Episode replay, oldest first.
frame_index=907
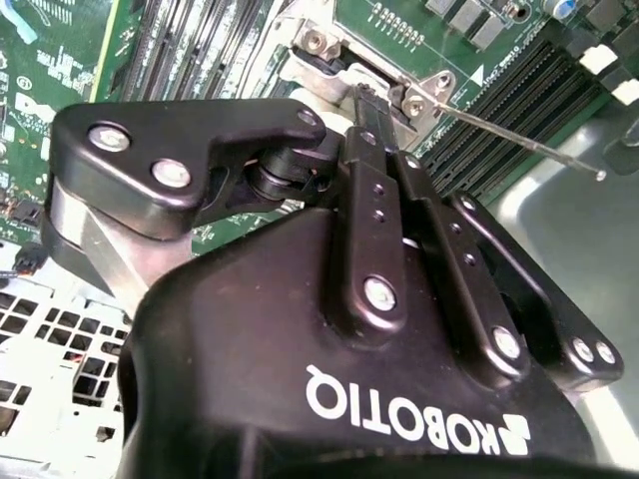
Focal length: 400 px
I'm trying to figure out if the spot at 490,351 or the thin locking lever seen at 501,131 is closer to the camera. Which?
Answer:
the spot at 490,351
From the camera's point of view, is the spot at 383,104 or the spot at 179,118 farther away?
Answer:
the spot at 383,104
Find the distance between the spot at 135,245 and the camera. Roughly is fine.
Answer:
7cm
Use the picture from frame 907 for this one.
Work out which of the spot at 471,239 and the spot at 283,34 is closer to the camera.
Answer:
the spot at 471,239
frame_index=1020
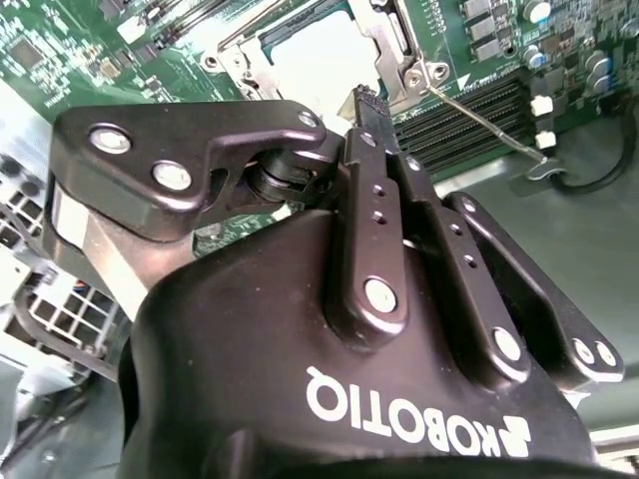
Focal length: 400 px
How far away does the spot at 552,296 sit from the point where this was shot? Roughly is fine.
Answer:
9cm
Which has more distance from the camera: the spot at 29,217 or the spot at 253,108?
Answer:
the spot at 29,217
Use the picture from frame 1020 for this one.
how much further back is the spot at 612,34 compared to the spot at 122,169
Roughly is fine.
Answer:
11cm
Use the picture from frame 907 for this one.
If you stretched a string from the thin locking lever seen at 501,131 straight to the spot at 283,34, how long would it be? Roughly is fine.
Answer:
8cm
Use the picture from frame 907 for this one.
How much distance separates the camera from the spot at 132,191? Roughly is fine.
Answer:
6cm
